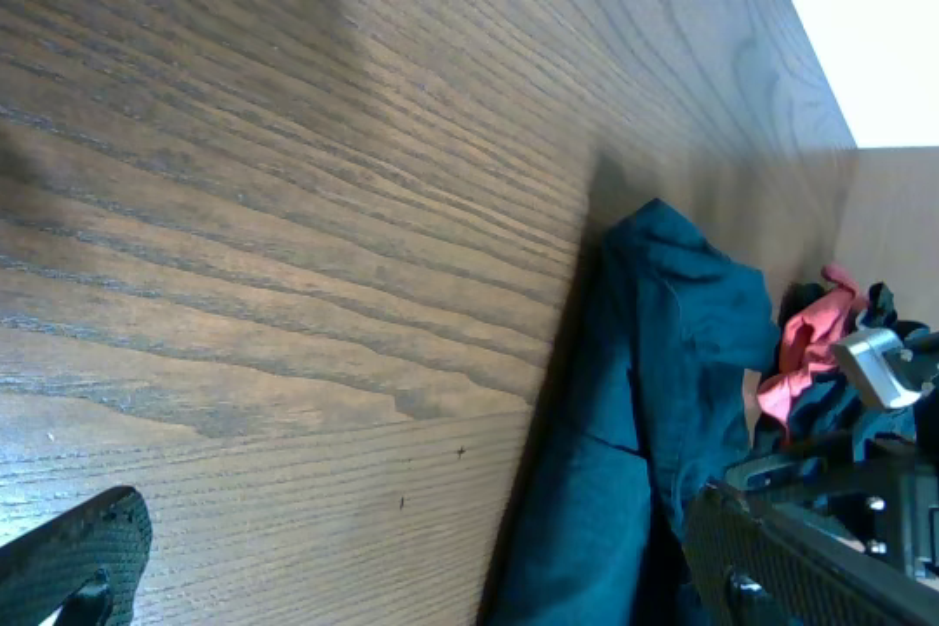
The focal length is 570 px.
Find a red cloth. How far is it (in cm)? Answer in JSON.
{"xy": [818, 329], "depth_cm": 62.2}
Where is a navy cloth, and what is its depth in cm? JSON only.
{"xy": [647, 428], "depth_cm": 28.6}
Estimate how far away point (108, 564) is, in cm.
8.2
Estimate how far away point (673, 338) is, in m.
0.279
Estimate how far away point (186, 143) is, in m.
0.151
